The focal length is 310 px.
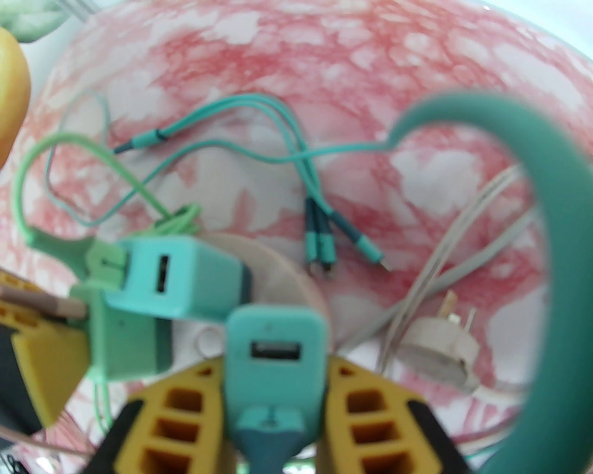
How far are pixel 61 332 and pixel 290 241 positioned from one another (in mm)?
115

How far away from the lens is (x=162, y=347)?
0.122 metres

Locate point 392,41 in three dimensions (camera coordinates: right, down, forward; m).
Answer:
(0.076, -0.121, 0.166)

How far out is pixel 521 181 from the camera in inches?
4.99

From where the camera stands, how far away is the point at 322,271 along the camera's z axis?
150 mm

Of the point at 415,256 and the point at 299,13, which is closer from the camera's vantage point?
the point at 415,256

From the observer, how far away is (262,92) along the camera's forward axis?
0.602ft

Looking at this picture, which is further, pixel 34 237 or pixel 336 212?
pixel 336 212

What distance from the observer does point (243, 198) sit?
17.1cm

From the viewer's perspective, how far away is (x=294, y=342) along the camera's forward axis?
0.071 metres

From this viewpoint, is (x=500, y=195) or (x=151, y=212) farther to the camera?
(x=151, y=212)

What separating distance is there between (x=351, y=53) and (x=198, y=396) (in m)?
0.199

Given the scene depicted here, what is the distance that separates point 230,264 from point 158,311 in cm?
3.1

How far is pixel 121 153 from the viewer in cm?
20.9

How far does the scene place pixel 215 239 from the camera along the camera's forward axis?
5.20 inches

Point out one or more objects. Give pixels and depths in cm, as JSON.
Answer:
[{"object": "white three-pin plug", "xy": [440, 347], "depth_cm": 9.6}, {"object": "small teal plug", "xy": [273, 324], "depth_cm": 7.2}]

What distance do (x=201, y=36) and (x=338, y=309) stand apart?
0.754 feet

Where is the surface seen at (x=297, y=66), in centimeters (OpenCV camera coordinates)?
(1.3, -10.2, 18.1)
